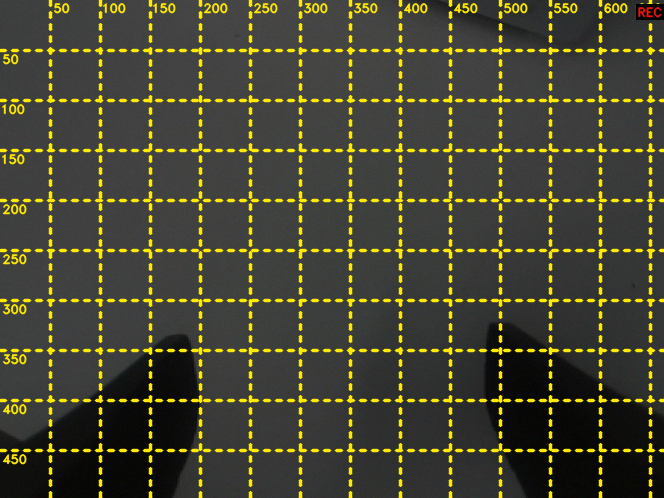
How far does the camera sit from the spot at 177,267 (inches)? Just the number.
10.9
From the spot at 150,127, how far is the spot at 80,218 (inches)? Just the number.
2.6
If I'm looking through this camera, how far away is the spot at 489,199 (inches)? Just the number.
11.1
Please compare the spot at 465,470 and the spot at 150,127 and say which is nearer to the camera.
spot at 465,470
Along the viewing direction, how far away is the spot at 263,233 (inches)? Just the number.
10.9
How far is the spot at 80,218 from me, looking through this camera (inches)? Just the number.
11.6
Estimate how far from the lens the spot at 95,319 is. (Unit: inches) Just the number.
10.8
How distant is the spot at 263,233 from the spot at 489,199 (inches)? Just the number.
4.9
